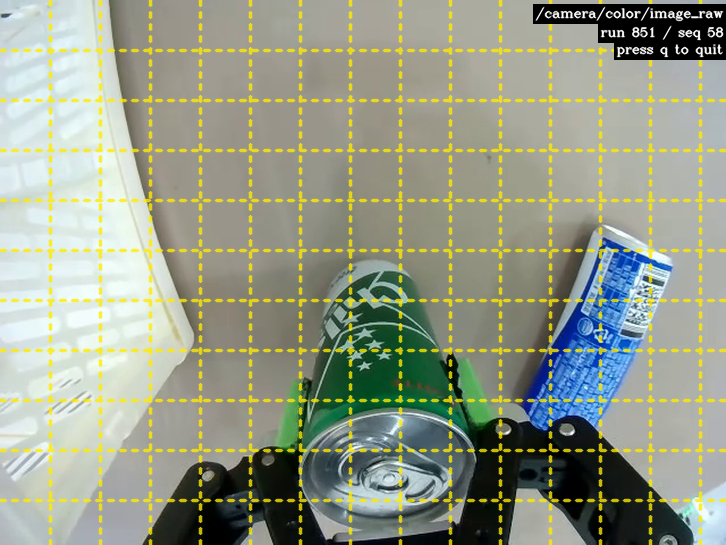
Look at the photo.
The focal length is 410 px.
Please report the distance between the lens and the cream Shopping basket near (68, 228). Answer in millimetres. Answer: Maybe 148mm.
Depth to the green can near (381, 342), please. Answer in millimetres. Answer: Depth: 133mm.
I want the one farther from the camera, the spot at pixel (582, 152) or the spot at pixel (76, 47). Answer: The spot at pixel (582, 152) is farther.
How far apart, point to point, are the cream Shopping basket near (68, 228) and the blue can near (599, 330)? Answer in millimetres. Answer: Straight line: 262mm.
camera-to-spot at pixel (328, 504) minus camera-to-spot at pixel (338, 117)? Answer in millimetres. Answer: I'd say -87mm.
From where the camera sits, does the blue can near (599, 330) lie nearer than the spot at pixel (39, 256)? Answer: no
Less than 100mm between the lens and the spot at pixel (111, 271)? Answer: no
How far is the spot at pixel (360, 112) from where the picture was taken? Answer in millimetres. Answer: 199mm or so.
